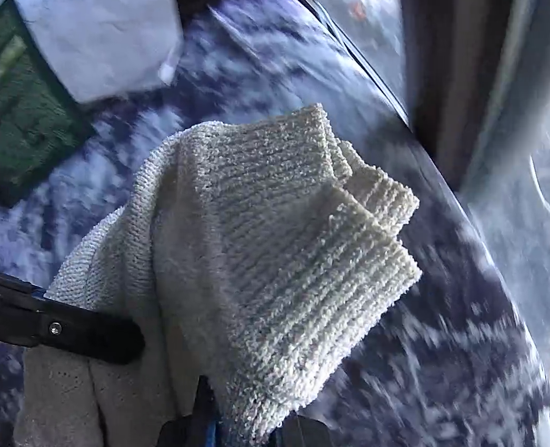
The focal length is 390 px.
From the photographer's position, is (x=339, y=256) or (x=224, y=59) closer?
(x=339, y=256)

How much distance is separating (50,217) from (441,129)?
0.329 meters

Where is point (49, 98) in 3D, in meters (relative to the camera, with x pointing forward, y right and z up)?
(0.300, -0.199, 0.122)

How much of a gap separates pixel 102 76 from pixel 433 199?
0.905 ft

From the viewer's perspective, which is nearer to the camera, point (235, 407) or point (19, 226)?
point (235, 407)

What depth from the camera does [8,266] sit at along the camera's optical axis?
0.324 m

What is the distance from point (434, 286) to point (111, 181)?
0.257 meters

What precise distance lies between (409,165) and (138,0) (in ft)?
0.785

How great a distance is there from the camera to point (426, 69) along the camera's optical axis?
0.192 metres

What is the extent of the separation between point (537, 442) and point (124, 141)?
37.8 cm

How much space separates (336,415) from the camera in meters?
0.210

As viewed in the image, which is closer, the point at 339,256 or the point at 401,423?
the point at 339,256

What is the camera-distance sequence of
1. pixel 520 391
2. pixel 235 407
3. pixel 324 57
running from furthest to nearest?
pixel 324 57
pixel 520 391
pixel 235 407

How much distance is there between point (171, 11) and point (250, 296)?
27.6 cm

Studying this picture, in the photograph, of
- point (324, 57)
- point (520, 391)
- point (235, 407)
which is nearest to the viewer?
point (235, 407)

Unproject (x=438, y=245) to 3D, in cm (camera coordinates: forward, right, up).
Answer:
(22.4, 9.9, -1.1)

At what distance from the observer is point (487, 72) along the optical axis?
171 mm

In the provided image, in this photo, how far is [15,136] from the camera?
315mm

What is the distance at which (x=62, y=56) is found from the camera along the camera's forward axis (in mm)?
285

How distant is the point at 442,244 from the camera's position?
0.732ft

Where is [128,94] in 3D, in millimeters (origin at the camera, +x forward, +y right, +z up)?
(328, -130, 122)

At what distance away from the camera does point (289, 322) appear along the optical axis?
78 mm

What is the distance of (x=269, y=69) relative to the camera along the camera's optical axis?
0.949 feet
